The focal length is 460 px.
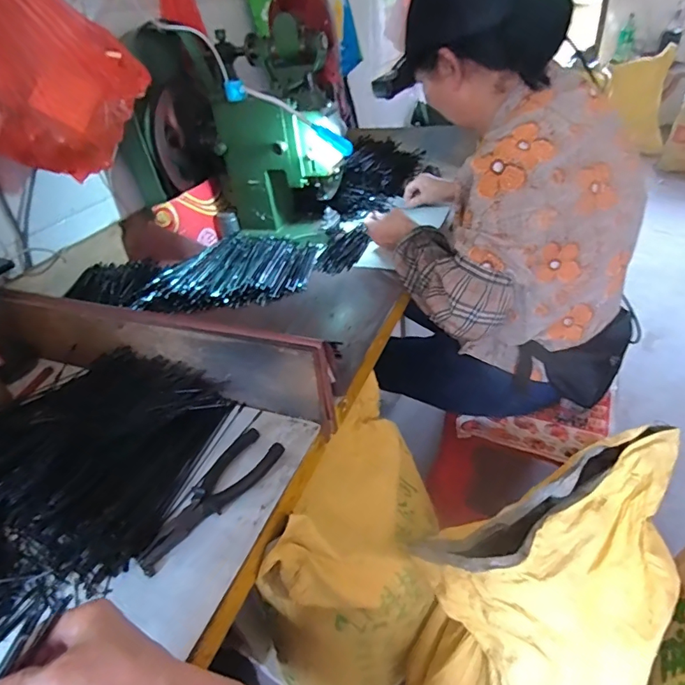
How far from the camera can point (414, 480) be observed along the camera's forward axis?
793 mm

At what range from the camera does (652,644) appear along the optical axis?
62.5 cm

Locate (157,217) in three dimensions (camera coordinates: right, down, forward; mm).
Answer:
(-394, -267, 988)

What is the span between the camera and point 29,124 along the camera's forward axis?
0.677 m

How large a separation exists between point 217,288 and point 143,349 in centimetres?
25.9

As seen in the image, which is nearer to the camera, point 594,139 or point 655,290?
point 594,139

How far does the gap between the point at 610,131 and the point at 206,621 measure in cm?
79.5

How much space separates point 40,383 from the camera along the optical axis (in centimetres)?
72.6

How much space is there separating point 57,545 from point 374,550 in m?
0.392

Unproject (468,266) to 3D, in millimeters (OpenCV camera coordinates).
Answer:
(187, -112, 687)

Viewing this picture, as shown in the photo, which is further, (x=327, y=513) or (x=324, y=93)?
(x=324, y=93)

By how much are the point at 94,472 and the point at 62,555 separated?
0.279 ft

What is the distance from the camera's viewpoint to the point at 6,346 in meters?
0.742

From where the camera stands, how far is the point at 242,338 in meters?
0.564

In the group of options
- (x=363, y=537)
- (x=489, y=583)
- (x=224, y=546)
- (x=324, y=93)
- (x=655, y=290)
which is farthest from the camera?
(x=655, y=290)

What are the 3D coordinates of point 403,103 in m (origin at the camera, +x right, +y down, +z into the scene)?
(0.332, -1.301, 2.520)

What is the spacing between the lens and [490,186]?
2.073 ft

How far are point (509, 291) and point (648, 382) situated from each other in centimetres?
147.1

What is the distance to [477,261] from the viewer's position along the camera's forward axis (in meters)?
0.682

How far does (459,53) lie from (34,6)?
2.062ft

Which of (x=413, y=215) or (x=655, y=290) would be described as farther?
(x=655, y=290)

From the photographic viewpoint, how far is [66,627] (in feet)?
0.995

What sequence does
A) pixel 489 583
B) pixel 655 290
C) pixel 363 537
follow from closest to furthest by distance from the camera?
pixel 489 583
pixel 363 537
pixel 655 290
